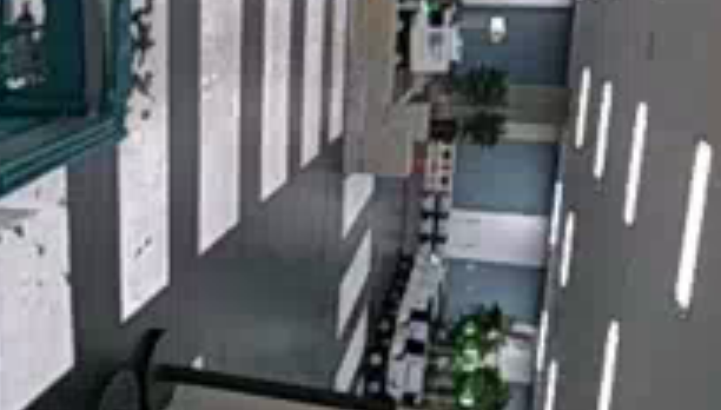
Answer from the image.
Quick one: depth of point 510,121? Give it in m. I'd say 14.52 m.
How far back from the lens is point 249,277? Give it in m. Estimated at 3.98 m.
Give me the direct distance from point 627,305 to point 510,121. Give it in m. Close to 6.78 m.
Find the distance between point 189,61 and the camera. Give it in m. I'd estimate 2.86 m.
